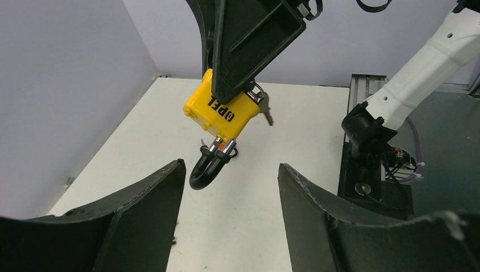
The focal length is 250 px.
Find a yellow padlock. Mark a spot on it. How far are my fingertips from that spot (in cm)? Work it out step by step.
Where the fingertips would meet: at (230, 167), depth ≈ 14.9 cm
Yellow padlock: at (222, 119), depth ≈ 17.0 cm
Ahead = object depth - fingertip depth = 17.0 - 14.9 = 2.1 cm
Right of the fingertips ≈ -0.6 cm
Down from the fingertips ≈ -3.1 cm
Distance = √(ahead² + right² + down²) = √(2.1² + (-0.6)² + (-3.1)²) = 3.8 cm
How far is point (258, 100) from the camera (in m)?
0.182
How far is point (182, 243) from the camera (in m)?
0.520
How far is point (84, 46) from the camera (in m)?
0.710
